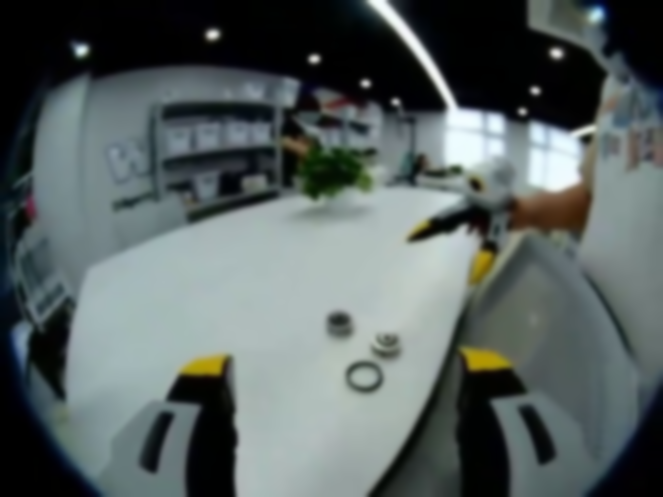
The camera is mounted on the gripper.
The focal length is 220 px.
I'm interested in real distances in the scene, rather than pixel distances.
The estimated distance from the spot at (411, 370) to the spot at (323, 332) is six inches.
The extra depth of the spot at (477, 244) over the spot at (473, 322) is thirteen inches.
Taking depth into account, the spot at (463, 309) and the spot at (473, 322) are two inches apart.
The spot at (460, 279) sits eighteen inches from the camera.
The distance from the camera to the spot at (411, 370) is ten inches.
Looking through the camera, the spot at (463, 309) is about fourteen inches away.
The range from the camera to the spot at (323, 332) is thirteen inches.
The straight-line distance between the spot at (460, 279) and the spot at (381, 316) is nine inches.
